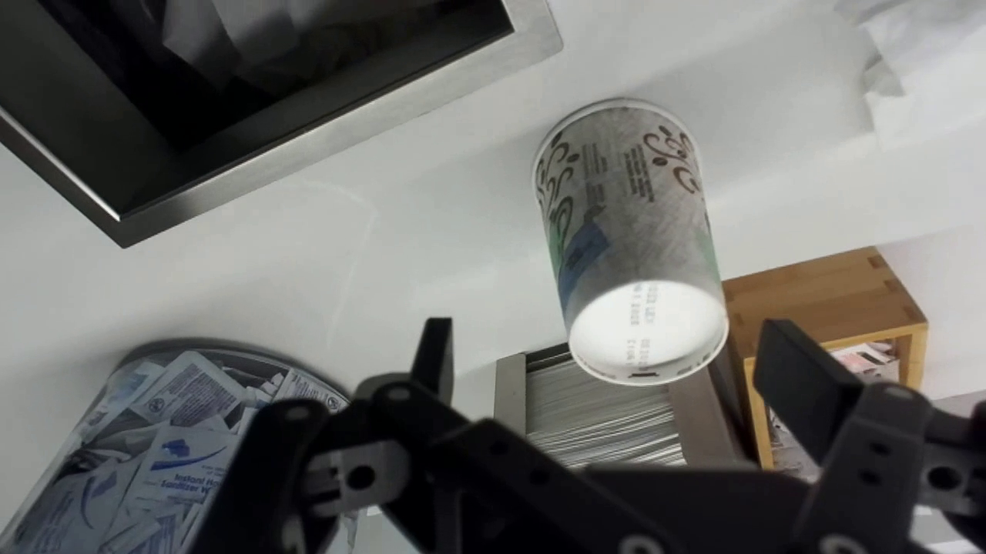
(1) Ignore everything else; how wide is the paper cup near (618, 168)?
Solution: 6.5cm
